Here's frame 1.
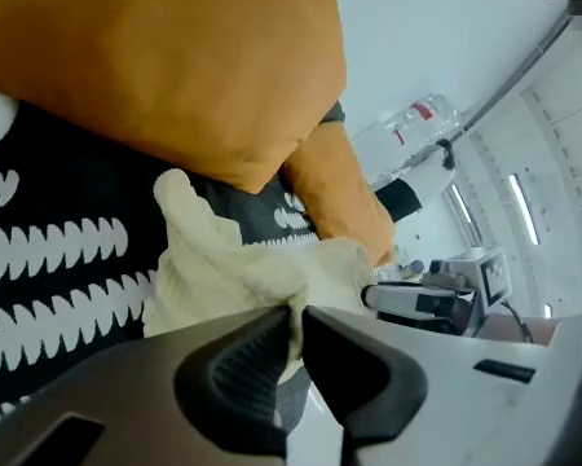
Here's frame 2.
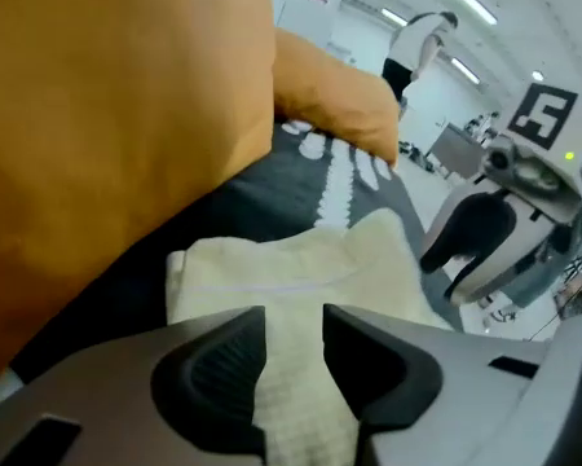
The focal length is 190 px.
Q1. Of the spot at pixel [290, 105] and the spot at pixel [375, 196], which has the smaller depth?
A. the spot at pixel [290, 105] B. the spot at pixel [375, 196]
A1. B

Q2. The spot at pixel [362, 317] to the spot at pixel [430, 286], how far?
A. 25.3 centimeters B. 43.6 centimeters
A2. A

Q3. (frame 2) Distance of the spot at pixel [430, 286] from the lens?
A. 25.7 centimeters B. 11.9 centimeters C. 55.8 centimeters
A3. A

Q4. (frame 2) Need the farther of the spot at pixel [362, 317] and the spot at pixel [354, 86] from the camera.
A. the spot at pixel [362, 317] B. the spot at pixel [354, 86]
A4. B

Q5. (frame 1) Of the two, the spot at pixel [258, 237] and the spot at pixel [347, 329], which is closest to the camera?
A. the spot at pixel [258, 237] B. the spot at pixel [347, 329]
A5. B

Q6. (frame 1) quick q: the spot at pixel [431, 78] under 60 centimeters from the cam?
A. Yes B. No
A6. B

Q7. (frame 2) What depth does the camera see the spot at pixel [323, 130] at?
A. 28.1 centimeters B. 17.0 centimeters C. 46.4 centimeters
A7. C

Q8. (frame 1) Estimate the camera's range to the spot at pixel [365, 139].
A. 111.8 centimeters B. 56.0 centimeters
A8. A

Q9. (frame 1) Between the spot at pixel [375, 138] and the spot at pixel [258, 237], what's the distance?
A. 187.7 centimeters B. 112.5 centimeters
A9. B

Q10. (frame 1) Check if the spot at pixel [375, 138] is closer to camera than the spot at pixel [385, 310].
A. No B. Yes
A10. A

